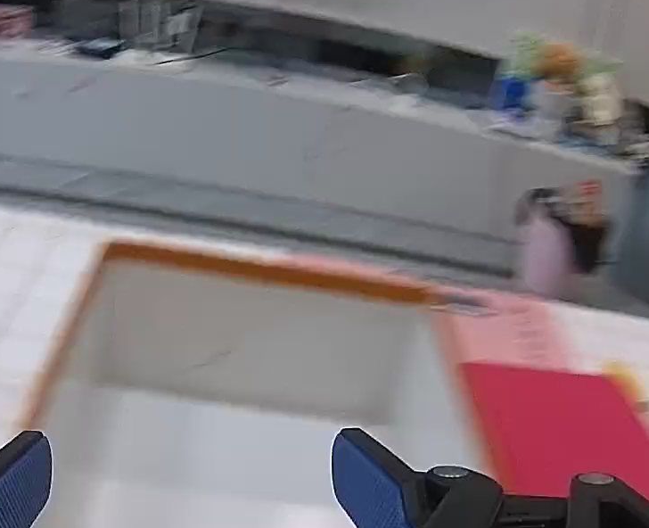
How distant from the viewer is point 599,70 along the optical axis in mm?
1901

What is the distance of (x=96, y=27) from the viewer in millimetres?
1783

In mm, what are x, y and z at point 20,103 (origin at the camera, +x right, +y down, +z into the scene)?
(-800, -442, 1627)

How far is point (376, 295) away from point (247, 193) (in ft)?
4.64

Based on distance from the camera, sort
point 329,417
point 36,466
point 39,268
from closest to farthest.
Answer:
point 36,466, point 329,417, point 39,268

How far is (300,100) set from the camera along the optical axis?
168.9cm

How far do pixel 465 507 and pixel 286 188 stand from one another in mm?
1718

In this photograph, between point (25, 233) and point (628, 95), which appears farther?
point (628, 95)

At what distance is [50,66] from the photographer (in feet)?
5.23

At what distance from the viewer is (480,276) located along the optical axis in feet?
5.51

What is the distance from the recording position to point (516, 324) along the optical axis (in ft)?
2.08

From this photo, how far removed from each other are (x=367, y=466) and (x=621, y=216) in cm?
196.4

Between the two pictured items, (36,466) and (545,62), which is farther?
(545,62)

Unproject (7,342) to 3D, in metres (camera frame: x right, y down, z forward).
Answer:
(-0.225, 0.056, 0.440)

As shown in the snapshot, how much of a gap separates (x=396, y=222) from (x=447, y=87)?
47.2cm

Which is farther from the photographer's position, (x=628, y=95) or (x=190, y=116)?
(x=628, y=95)

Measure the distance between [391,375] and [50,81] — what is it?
1.50 m

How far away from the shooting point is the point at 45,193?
1576 millimetres

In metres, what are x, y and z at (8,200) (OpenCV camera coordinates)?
(-0.764, -0.162, 1.502)

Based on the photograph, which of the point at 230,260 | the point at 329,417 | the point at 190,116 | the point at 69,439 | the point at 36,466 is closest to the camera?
the point at 36,466

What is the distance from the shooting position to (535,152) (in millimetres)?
1783

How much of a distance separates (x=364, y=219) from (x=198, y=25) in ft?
2.37

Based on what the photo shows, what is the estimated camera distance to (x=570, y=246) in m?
1.53
